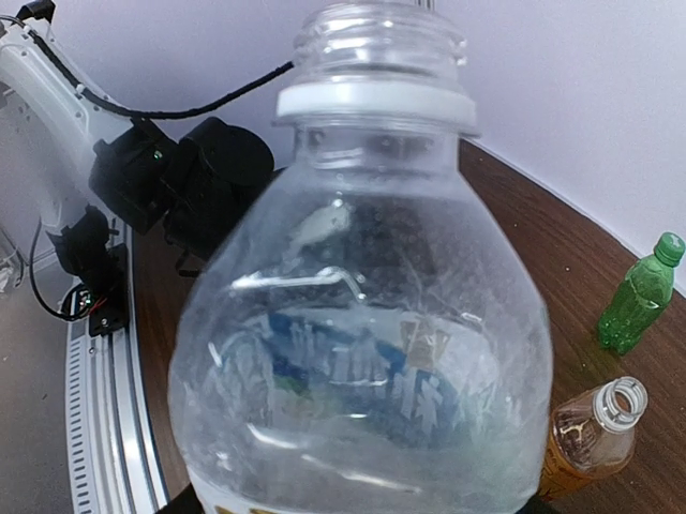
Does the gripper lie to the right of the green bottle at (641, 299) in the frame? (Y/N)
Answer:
N.
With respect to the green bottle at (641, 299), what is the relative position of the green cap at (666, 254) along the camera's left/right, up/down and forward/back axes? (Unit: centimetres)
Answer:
right: 0.5, then up: 4.6, then back: 3.1
